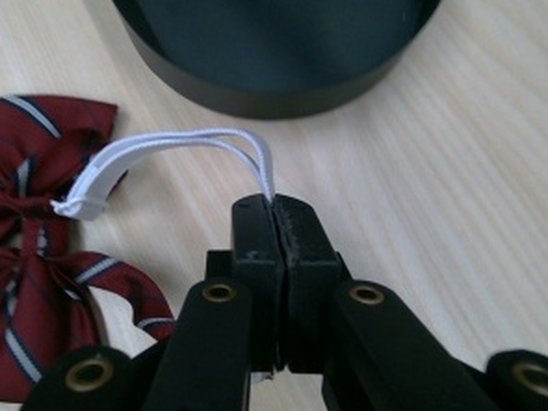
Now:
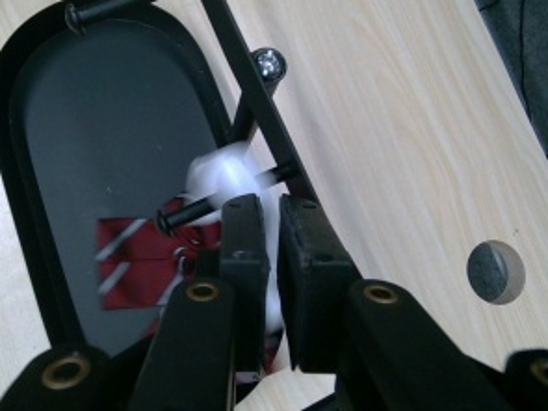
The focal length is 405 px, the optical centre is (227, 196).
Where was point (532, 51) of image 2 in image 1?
out of view
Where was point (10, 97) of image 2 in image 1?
out of view
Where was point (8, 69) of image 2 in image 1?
out of view
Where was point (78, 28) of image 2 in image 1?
moved
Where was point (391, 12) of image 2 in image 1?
out of view
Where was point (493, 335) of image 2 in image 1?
out of view
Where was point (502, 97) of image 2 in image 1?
out of view
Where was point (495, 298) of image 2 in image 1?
out of view
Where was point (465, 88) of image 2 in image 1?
out of view
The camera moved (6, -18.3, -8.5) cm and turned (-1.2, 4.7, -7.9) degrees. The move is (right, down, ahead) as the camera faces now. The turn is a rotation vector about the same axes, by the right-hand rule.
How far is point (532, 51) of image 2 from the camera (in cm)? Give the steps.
Match in image 1: out of view, so can't triangulate
Estimated depth ~ 118.7 cm
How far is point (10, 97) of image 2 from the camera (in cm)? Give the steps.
Match in image 1: out of view, so can't triangulate
Estimated depth ~ 29.7 cm
